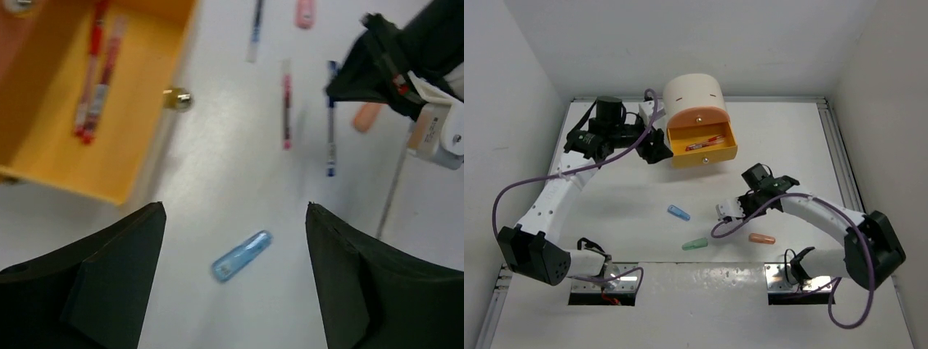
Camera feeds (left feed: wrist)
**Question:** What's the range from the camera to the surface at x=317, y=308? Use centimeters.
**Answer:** 41.3

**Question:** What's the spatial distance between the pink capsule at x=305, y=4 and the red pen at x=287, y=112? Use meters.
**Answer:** 0.188

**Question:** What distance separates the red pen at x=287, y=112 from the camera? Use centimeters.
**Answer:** 46.5

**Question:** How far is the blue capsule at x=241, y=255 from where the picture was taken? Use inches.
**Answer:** 15.7

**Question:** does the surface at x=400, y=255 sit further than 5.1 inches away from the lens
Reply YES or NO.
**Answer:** NO

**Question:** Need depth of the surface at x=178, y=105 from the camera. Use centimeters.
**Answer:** 29.1

